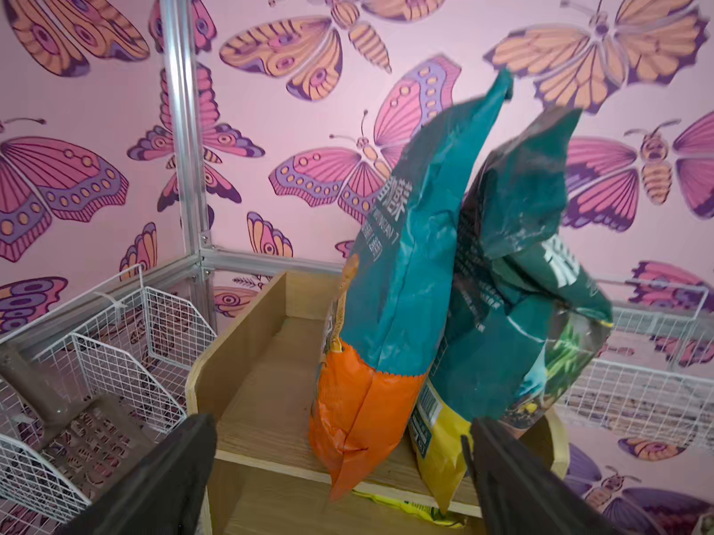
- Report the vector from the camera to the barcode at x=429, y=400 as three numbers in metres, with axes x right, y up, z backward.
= (0.075, -0.112, -0.260)
